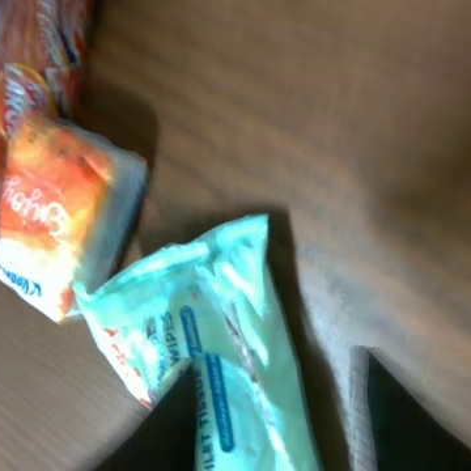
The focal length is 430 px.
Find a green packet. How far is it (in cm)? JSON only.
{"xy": [186, 309], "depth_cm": 14.3}
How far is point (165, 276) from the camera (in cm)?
15.0
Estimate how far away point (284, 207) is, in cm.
16.6
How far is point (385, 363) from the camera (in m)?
0.159
